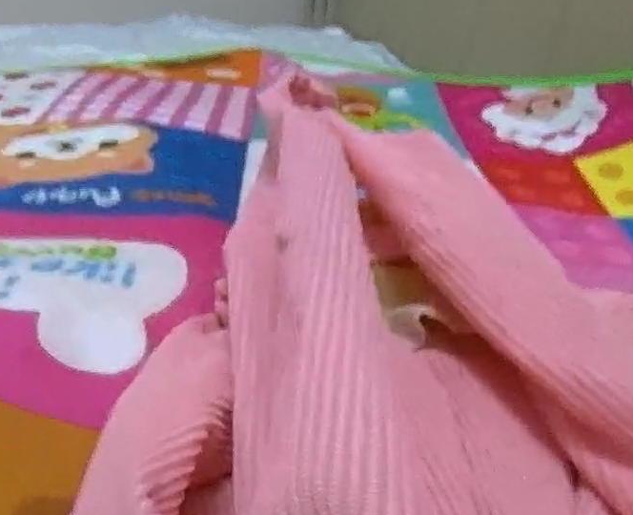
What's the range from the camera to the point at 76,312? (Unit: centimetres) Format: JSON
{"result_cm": 29.1}
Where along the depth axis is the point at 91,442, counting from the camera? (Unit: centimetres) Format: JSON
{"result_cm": 23.0}
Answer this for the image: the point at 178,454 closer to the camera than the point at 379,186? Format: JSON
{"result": true}
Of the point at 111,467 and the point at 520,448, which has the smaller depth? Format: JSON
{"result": "point at 111,467"}
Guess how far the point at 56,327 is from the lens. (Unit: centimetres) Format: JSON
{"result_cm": 27.8}
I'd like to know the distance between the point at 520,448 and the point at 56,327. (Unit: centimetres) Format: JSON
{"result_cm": 18.5}
